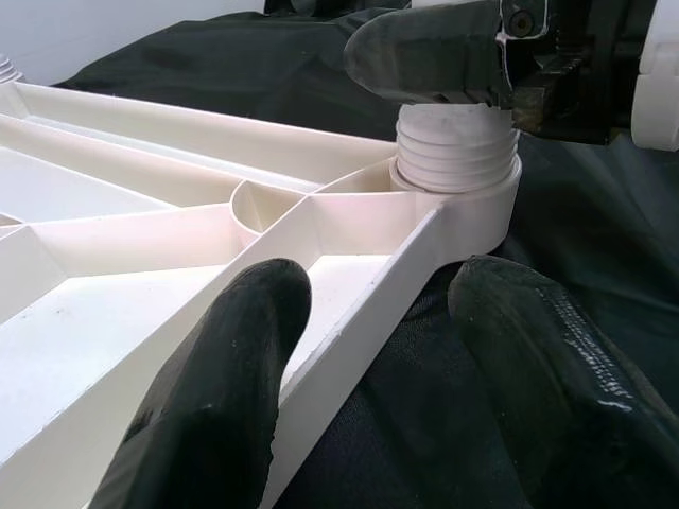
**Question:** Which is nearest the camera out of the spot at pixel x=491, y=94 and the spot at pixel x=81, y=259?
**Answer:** the spot at pixel x=491, y=94

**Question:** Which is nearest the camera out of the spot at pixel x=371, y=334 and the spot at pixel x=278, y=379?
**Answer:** the spot at pixel x=278, y=379

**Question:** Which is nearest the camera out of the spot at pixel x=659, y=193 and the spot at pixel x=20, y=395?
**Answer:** the spot at pixel x=20, y=395

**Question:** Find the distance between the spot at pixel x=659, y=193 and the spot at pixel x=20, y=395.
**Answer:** 27.9 centimeters

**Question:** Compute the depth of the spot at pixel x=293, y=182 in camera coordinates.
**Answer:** 22.9 centimeters

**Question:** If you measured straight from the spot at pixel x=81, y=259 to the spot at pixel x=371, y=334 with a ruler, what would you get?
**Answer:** 15.0 centimeters

